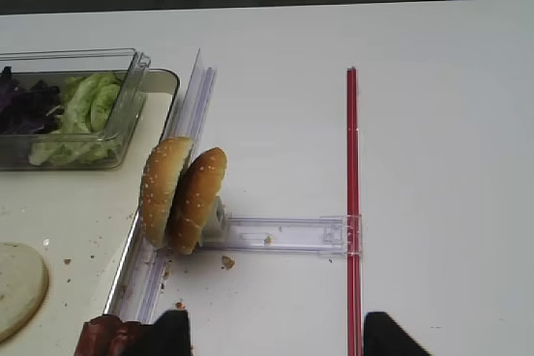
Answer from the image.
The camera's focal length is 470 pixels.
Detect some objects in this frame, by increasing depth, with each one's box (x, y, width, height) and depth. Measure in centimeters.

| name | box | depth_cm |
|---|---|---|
| sesame burger bun | [139, 137, 54, 112] | 33.1 |
| sesame burger bun | [170, 148, 57, 106] | 34.4 |
| green lettuce | [61, 73, 56, 61] | 46.7 |

